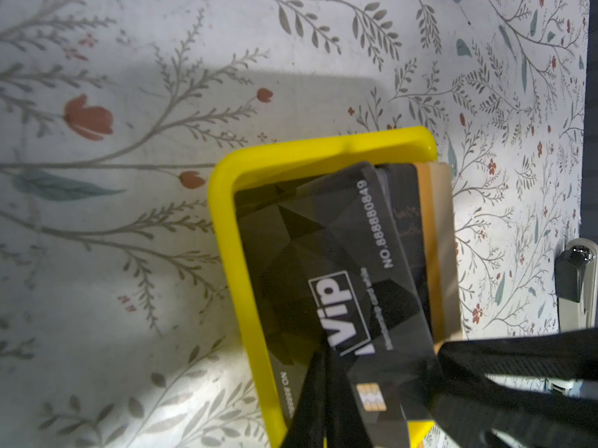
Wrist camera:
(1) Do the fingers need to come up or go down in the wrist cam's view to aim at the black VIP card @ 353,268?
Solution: Up.
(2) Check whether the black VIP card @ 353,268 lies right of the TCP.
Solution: Yes.
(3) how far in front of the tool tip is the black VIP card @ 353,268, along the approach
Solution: About 0.007 metres.
